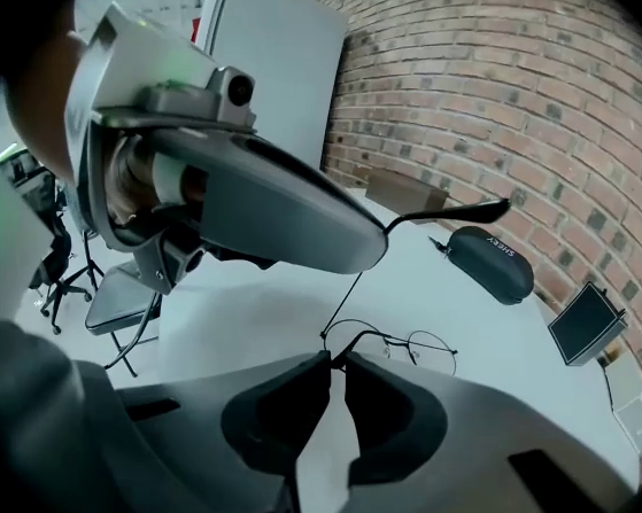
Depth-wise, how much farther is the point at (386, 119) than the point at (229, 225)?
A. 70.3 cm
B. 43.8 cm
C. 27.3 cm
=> B
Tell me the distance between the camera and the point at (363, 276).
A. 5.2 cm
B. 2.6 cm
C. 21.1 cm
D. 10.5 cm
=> C
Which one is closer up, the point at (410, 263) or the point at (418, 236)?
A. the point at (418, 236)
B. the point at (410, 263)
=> B
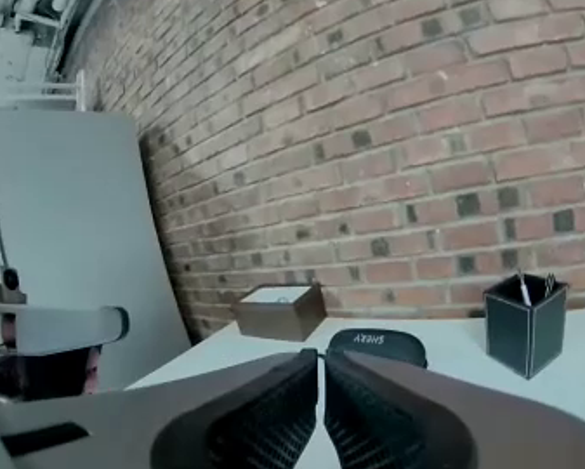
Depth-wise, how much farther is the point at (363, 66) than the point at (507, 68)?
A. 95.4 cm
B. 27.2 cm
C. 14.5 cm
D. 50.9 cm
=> C
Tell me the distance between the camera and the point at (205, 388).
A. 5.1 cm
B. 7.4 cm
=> B
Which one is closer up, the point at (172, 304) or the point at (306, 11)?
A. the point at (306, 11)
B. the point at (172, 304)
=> A
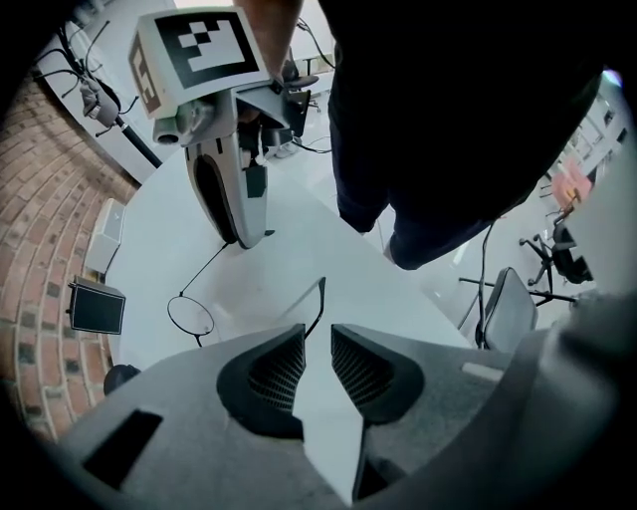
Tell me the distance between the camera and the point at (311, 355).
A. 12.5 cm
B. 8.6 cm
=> A
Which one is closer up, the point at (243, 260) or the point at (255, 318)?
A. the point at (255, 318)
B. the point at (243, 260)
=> A
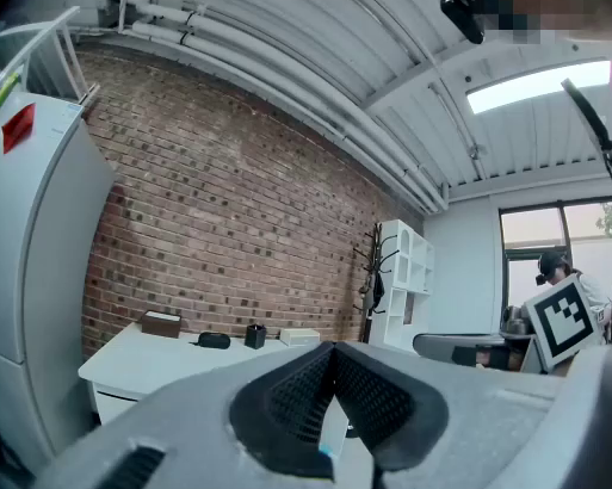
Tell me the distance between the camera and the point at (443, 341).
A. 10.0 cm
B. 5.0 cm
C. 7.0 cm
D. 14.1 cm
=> D
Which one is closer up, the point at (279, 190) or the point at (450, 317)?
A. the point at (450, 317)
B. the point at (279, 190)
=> B
